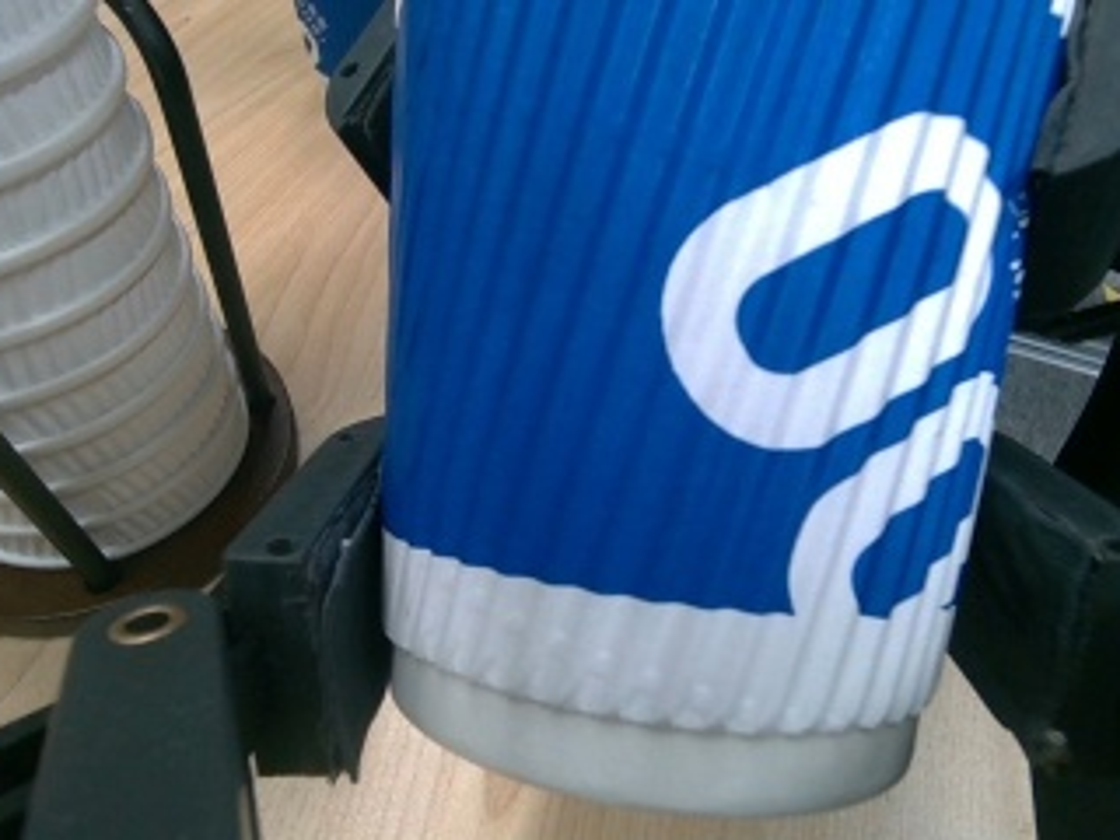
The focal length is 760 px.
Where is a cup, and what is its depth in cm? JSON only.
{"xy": [708, 208], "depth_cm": 5.4}
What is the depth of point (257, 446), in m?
0.22
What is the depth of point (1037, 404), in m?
1.17
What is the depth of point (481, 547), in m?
0.06
